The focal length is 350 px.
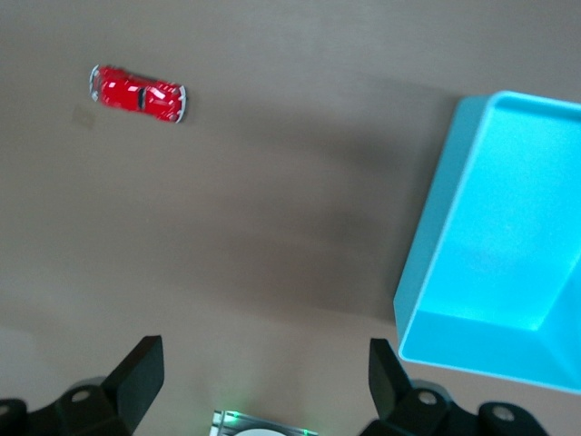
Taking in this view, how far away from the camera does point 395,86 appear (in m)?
0.406

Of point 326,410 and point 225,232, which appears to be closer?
point 225,232

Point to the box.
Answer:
(436, 272)

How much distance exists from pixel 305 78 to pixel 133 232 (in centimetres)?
32.2

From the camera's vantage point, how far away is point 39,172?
1.587ft

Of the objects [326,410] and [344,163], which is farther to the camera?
[326,410]

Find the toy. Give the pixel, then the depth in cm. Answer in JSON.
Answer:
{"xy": [138, 93], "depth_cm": 40.5}

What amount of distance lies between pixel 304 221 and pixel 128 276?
0.948ft

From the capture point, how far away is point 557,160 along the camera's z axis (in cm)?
42.3

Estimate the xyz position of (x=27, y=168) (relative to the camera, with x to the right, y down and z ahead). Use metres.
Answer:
(-0.368, -0.071, 0.483)

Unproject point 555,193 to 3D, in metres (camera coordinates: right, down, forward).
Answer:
(0.331, -0.033, 0.438)

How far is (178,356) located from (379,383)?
0.547 metres

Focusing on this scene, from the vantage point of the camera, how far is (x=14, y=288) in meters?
0.567

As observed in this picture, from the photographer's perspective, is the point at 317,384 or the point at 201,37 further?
the point at 317,384

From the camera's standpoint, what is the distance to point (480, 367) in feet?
1.414

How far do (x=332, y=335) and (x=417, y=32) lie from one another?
0.429 meters

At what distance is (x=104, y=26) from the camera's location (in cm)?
40.8

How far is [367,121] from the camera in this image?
42.3cm

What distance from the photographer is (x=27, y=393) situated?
66.5 cm
